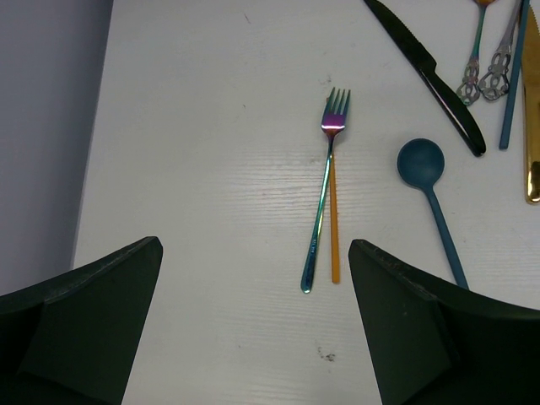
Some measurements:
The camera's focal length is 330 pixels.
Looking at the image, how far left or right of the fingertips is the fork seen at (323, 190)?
Around 6 cm right.
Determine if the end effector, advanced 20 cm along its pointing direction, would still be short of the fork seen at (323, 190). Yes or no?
No.
